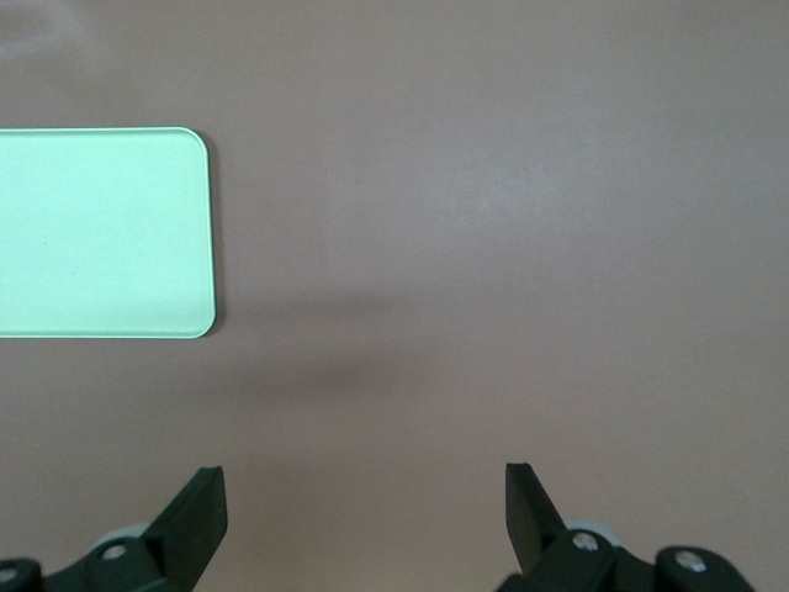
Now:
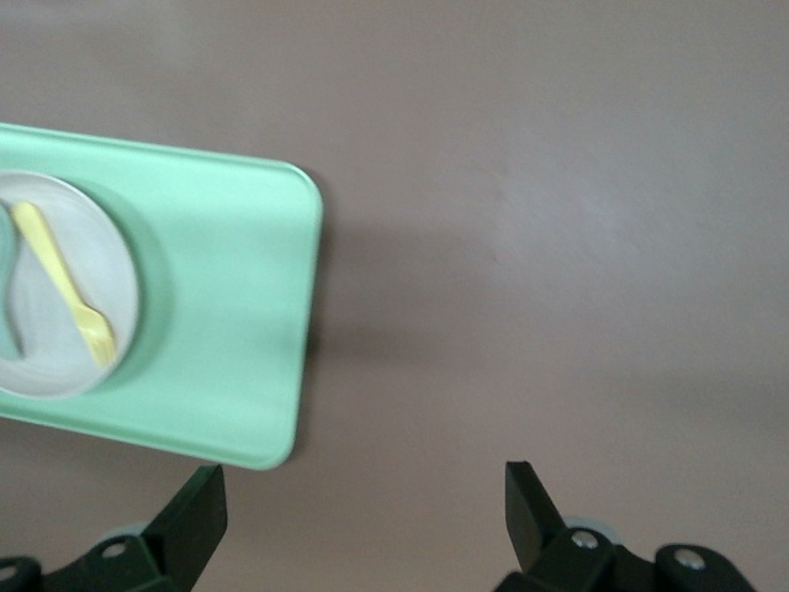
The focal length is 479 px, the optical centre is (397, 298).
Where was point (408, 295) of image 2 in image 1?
[274, 201]
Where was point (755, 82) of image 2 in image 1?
[456, 34]
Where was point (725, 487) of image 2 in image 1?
[497, 292]
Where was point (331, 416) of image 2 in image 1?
[238, 293]
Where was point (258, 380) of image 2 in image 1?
[185, 277]
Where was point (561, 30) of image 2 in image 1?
[337, 18]
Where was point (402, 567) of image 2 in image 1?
[305, 392]
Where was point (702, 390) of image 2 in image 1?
[469, 230]
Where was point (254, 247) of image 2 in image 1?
[169, 187]
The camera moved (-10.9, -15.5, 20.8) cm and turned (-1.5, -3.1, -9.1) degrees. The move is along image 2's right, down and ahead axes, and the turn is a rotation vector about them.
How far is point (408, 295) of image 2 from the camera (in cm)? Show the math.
In image 1: (274, 201)
Lens distortion: small
Without the rotation = (274, 201) rotated by (1.5, 3.1, 9.1) degrees = (318, 173)
Disparity in y = 173 - 295 = -122 px
Pixels from centre = 173 - 298 = -125 px
Depth = (focal length * move down - pixels from centre * move ahead) / disparity = (479 * (-15.5) - (-125) * 20.8) / (-122) = (-7424.5 - (-2600)) / (-122) = -4824.5 / (-122) = 39.5 cm
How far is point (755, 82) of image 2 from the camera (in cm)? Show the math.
In image 1: (456, 34)
Lens distortion: small
Without the rotation = (456, 34) rotated by (1.5, 3.1, 9.1) degrees = (527, 30)
Disparity in x = 527 - 755 = -228 px
Pixels from centre = 527 - 397 = 130 px
Depth = (focal length * move right - pixels from centre * move ahead) / disparity = (479 * (-10.9) - 130 * 20.8) / (-228) = (-5221.1 - 2704) / (-228) = -7925.1 / (-228) = 34.8 cm
